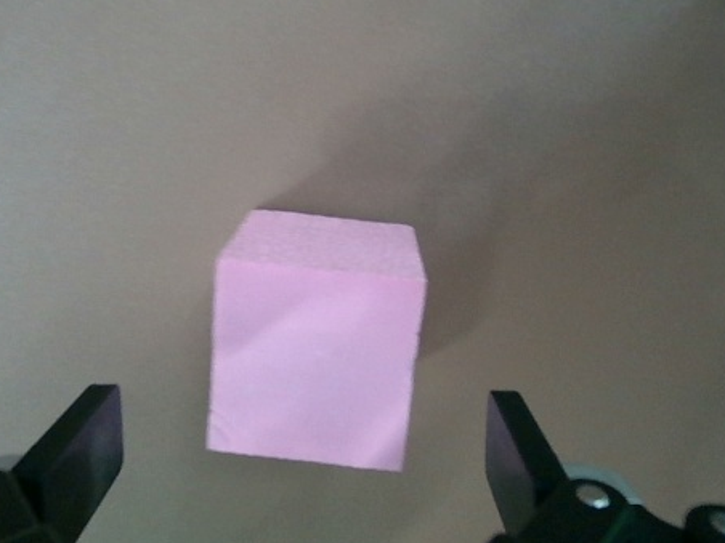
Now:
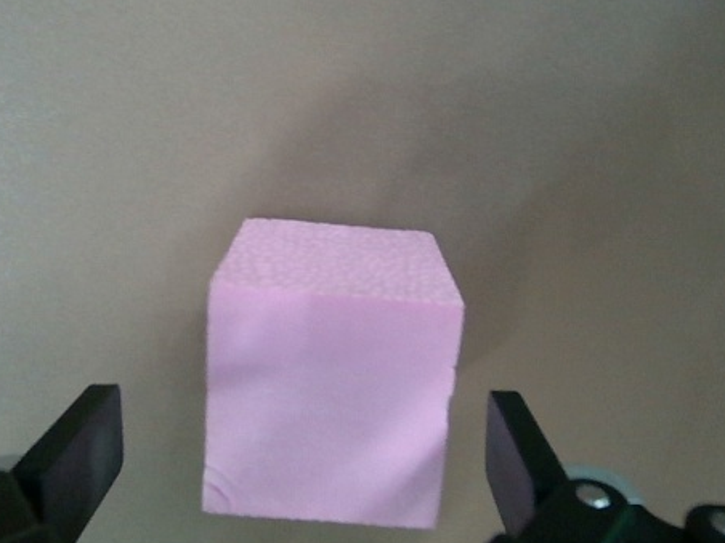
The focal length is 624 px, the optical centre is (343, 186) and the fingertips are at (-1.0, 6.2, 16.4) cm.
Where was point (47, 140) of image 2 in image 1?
[86, 138]
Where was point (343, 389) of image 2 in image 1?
[325, 349]
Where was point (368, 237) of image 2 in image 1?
[355, 228]
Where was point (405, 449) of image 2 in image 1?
[375, 399]
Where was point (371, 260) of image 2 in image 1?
[354, 245]
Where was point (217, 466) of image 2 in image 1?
[220, 411]
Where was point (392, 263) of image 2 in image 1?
[372, 248]
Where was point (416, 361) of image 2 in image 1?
[385, 326]
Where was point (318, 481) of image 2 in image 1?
[302, 424]
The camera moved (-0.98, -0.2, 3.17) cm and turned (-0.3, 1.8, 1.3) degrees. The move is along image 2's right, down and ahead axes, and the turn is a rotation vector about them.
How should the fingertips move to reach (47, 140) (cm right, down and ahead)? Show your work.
In image 1: (86, 138)
Lens distortion: small
With the camera's turn undone = (86, 138) rotated by (0.3, -1.8, -1.3) degrees = (62, 140)
Disparity in x = 62 - 47 = 15 px
Pixels from centre = 62 - 343 = -281 px
Depth = (focal length * move right - pixels from centre * move ahead) / disparity = (624 * (-0.98) - (-281) * 3.17) / 15 = (-611.52 - (-890.77)) / 15 = 279.25 / 15 = 18.6 cm
Right of the camera = (x - centre x) * depth / focal length = (47 - 343) * 18.6 / 624 = -8.8 cm
Down from the camera = (y - centre y) * depth / focal length = (140 - 186) * 18.6 / 624 = -1.4 cm
Offset = (right, down, depth) - fingertips = (-8.8, -1.4, 18.6) - (-1.0, 6.2, 16.4) = (-7.8, -7.6, 2.2) cm
Would closing now pinch that exact spot? no
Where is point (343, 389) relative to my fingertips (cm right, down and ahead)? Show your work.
In image 1: (325, 349)
Lens distortion: small
With the camera's turn undone = (325, 349) rotated by (0.3, -1.8, -1.3) degrees = (309, 346)
Disparity in y = 346 - 389 = -43 px
Pixels from centre = 346 - 186 = 160 px
Depth = (focal length * move down - pixels from centre * move ahead) / disparity = (624 * (-0.2) - 160 * 3.17) / (-43) = (-124.8 - 507.2) / (-43) = -632 / (-43) = 14.7 cm
Right of the camera = (x - centre x) * depth / focal length = (343 - 343) * 14.7 / 624 = 0.0 cm
Down from the camera = (y - centre y) * depth / focal length = (389 - 186) * 14.7 / 624 = 4.8 cm
Offset = (right, down, depth) - fingertips = (0.0, 4.8, 14.7) - (-1.0, 6.2, 16.4) = (1.0, -1.4, -1.7) cm
Would closing now pinch that exact spot? maybe
